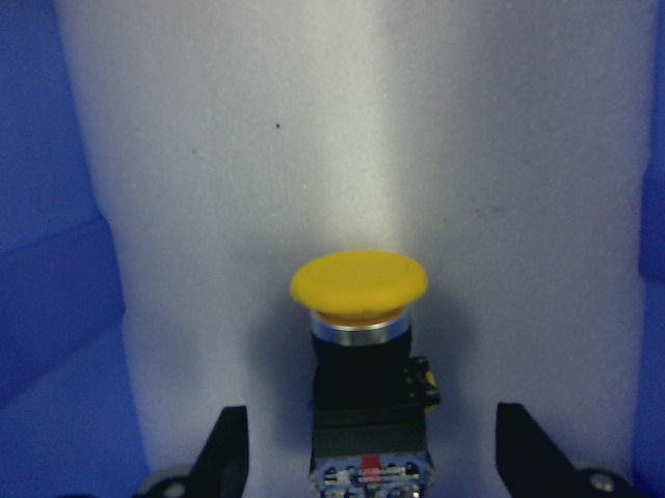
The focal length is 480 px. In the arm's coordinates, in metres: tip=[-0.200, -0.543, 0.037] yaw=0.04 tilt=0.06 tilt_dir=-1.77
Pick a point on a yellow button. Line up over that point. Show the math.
Yellow button: at (354, 284)
Going straight down, the gripper lands at: (370, 422)
Gap right in the image ~ -0.005 m
Gap up in the image ~ 0.051 m
Image right, in the arm's axes = (cos(yaw), sin(yaw)) = (cos(0.04), sin(0.04)) = (0.999, 0.040)
Image up, in the arm's axes = (-sin(yaw), cos(yaw)) = (-0.040, 0.999)
Move = gap right * image right + gap up * image up = -0.005 * (0.999, 0.040) + 0.051 * (-0.040, 0.999) = (-0.007, 0.051) m
Goal = tip + move = (-0.200, -0.543) + (-0.007, 0.051) = (-0.207, -0.492) m
Length of the move = sqrt((-0.007)**2 + 0.051**2) = 0.051 m
Lined up before the move (within 0.02 m)? 0.051 >= 0.02, so no
